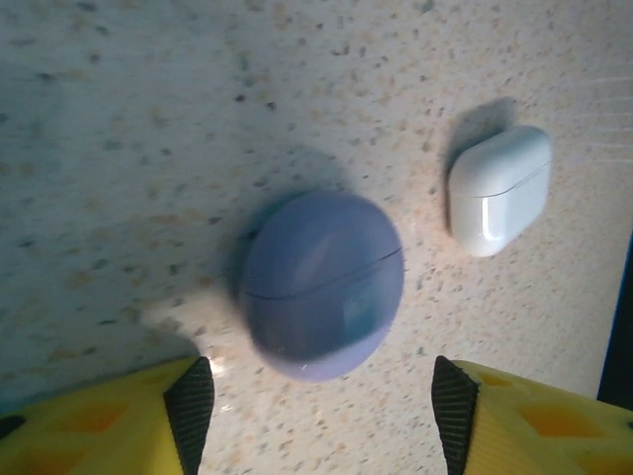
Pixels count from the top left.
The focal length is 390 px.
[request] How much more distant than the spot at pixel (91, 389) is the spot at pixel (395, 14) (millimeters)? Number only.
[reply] 38
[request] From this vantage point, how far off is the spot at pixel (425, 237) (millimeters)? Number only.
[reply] 147
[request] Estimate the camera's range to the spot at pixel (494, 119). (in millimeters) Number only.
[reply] 164
